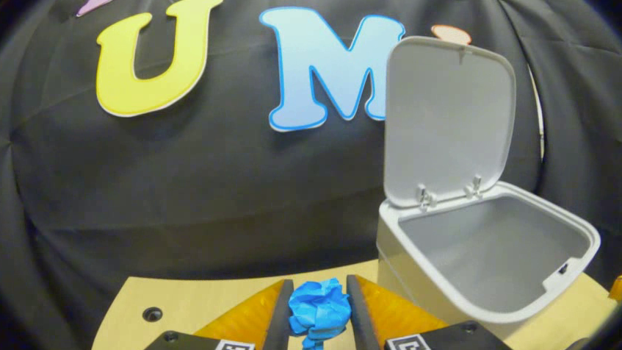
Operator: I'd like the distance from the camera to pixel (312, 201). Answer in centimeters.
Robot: About 51.5cm
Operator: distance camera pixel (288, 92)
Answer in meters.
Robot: About 0.449m
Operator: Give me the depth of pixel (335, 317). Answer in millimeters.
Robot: About 103mm
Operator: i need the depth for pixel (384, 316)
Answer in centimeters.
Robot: About 9.1cm
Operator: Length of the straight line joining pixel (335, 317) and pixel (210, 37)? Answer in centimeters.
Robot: About 56.0cm
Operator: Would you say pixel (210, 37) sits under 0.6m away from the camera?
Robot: Yes
